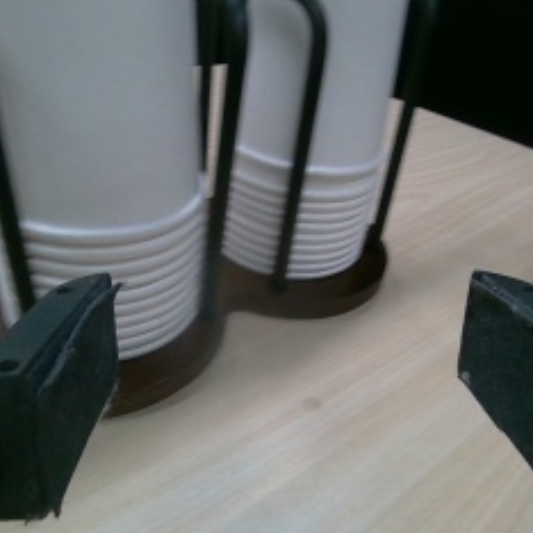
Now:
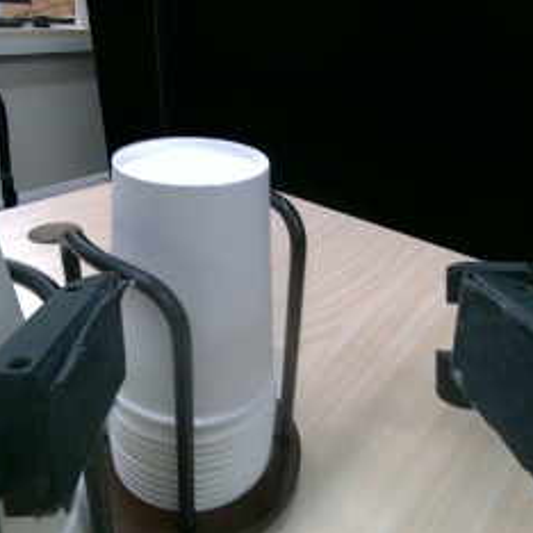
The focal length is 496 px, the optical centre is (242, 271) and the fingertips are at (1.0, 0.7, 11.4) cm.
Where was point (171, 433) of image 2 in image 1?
[285, 181]
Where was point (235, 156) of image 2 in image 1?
out of view
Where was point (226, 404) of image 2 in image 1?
[339, 160]
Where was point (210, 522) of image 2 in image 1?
[300, 288]
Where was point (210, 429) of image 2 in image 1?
[320, 182]
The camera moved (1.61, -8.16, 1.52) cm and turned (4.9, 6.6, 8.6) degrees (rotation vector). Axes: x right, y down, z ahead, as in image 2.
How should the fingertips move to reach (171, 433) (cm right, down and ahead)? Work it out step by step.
Same point in image 1: (285, 181)
Lens distortion: small
With the camera's turn undone = (285, 181) rotated by (-4.9, -6.6, -8.6) degrees = (217, 223)
Shift in y = 223 - 433 = -210 px
Pixels from centre = 223 - 271 = -48 px
Depth = (focal length * move down - pixels from centre * move ahead) / shift = (496 * (-8.16) - (-48) * 1.52) / (-210) = (-4047.36 - (-72.96)) / (-210) = -3974.4 / (-210) = 18.9 cm
Right of the camera = (x - centre x) * depth / focal length = (171 - 242) * 18.9 / 496 = -2.7 cm
Down from the camera = (y - centre y) * depth / focal length = (433 - 271) * 18.9 / 496 = 6.2 cm
Offset = (right, down, depth) - fingertips = (-2.7, 6.2, 18.9) - (1.0, 0.7, 11.4) = (-3.7, 5.5, 7.5) cm
Between the fingers? no
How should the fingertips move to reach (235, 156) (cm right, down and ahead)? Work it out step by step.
Same point in image 1: out of view, so can't triangulate
Estimated depth ≈ 18.0 cm
Right of the camera = (x - centre x) * depth / focal length = (235 - 242) * 18.0 / 496 = -0.3 cm
Down from the camera = (y - centre y) * depth / focal length = (156 - 271) * 18.0 / 496 = -4.2 cm
Offset = (right, down, depth) - fingertips = (-0.3, -4.2, 18.0) - (1.0, 0.7, 11.4) = (-1.3, -4.9, 6.6) cm
Between the fingers? no
